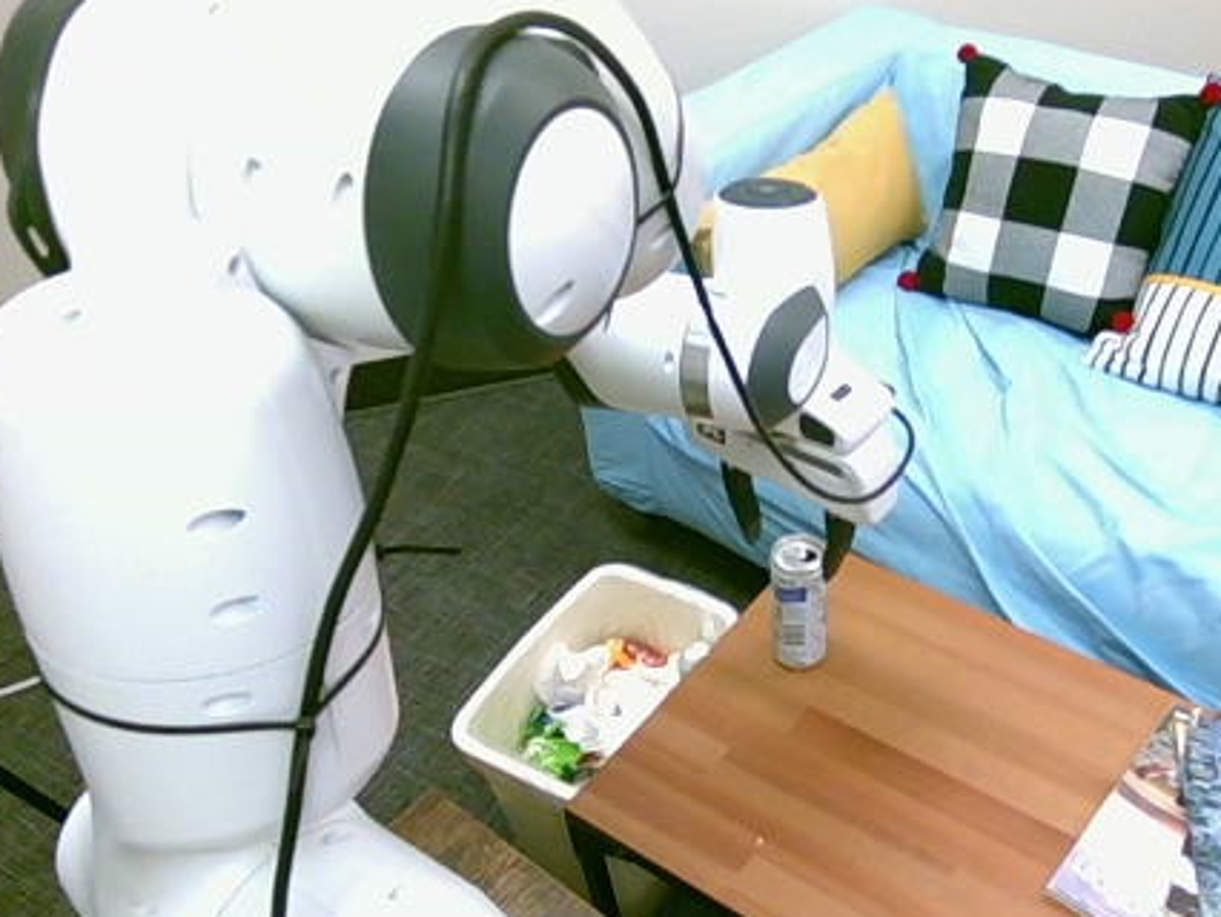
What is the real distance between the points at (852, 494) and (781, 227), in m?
0.220
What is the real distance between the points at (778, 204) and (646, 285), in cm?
23.1
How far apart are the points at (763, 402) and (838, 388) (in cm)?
13.4
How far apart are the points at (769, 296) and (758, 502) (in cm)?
29.9
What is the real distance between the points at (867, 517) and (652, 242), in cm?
40.1
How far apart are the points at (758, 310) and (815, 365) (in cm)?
6.5
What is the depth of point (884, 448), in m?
0.869
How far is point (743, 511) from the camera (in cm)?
101.3
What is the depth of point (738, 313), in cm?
72.6
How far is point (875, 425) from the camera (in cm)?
85.2
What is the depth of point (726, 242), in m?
0.753
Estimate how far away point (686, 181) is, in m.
0.521
